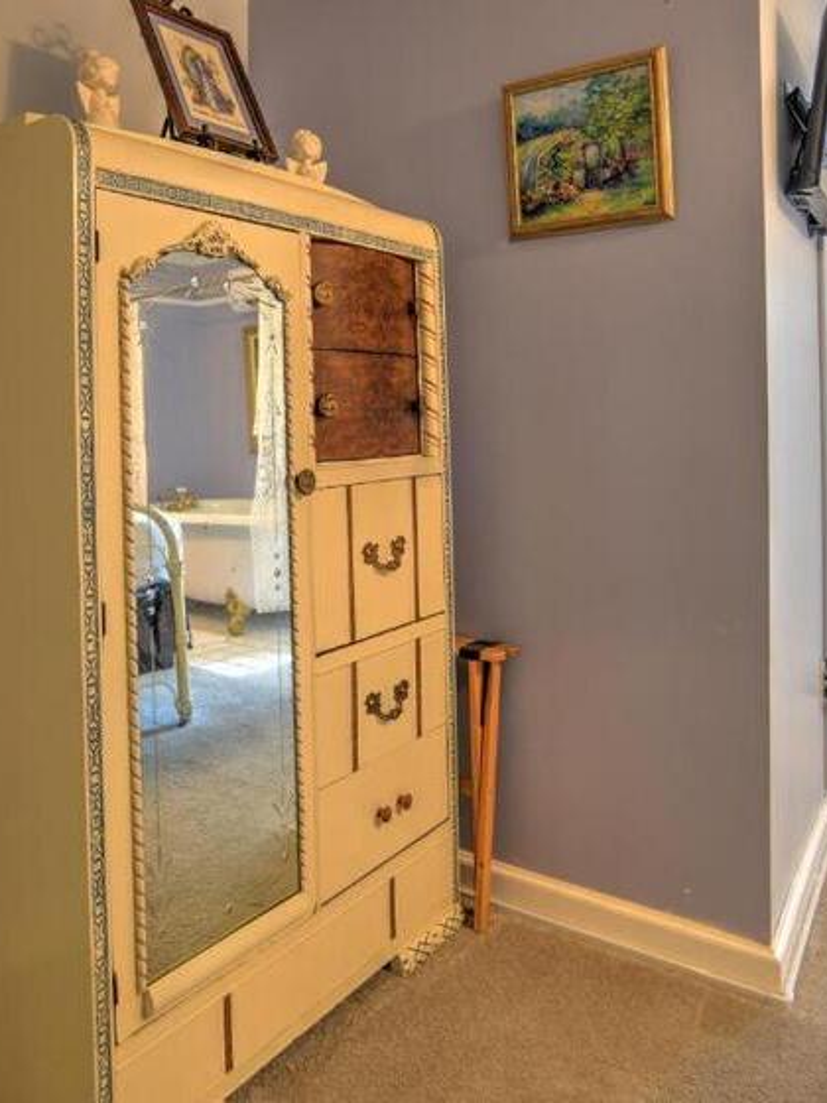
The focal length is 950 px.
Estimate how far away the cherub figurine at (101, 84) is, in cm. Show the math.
Opposite edges: (97, 51), (98, 126)
Actual size ≈ 12.3 cm
Size in pixels = √((98 − 97)² + (126 − 51)²) = 75 px
Distance from the camera = focal length × actual size / size in pixels = 950 × 12.3 / 75 = 155.8 cm
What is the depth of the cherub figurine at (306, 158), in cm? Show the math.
Opposite edges: (308, 129), (308, 178)
Actual size ≈ 9.7 cm
Size in pixels = 178 − 129 = 49 px
Distance from the camera = focal length × actual size / size in pixels = 950 × 9.7 / 49 = 188.1 cm
